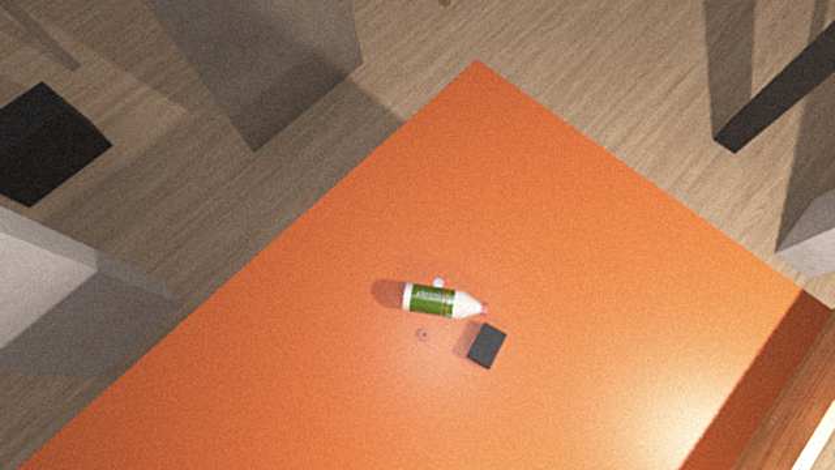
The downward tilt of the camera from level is 69°.
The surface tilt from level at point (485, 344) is 0°.
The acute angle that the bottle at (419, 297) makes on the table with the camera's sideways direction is 10°.
